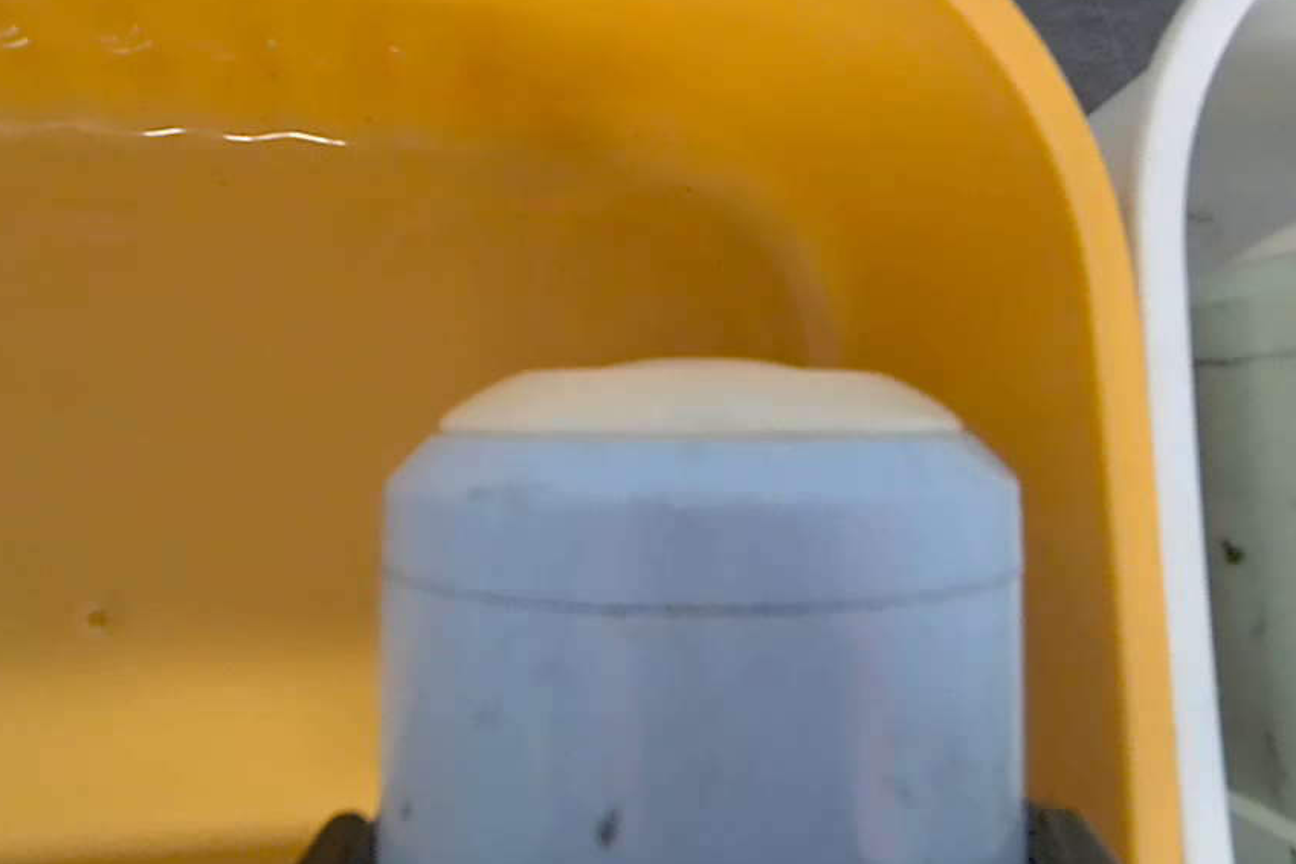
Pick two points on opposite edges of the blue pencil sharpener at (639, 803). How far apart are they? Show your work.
Actual size ≈ 4.9 cm
Edges: (382, 803), (1025, 803)
Size in pixels = 1025 - 382 = 643 px
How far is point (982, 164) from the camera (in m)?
0.12
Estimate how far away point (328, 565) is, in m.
0.15
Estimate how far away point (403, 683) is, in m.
0.08
